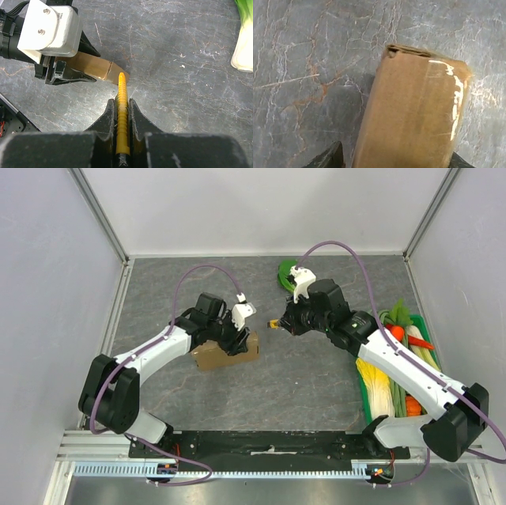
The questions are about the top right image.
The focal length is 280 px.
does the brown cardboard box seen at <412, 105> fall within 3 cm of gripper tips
No
